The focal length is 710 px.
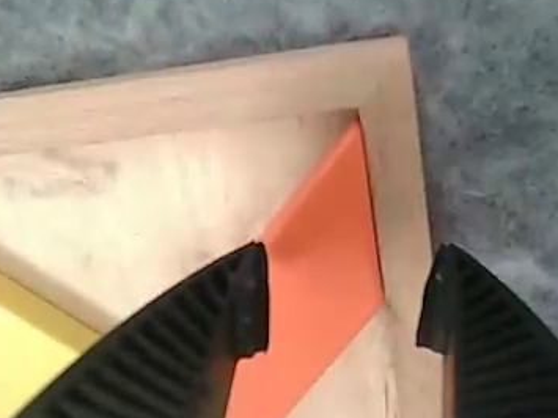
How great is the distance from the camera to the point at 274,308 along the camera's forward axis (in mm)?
138

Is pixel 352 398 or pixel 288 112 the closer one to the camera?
pixel 288 112

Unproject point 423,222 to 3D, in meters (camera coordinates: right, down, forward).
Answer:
(0.027, 0.002, 0.129)

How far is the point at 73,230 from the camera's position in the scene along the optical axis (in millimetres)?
142

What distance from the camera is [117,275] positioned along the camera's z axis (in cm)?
14.5

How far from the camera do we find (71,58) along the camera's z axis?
0.430 feet

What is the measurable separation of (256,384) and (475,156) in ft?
0.201

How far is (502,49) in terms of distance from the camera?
0.405 ft

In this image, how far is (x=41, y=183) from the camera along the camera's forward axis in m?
0.139

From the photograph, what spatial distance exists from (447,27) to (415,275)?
4.6 cm

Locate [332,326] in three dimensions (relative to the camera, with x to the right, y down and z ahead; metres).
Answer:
(0.010, 0.023, 0.139)

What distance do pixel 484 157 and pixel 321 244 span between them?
0.114 ft

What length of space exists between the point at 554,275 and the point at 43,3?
0.358 ft

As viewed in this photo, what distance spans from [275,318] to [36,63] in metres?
0.065

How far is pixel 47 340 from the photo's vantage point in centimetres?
14.3

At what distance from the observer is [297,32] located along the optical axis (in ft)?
0.413

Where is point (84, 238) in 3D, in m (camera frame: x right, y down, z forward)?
(-0.038, 0.006, 0.142)

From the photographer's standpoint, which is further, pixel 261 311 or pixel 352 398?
pixel 352 398

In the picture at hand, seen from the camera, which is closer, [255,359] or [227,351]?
[227,351]

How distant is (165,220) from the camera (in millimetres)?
140
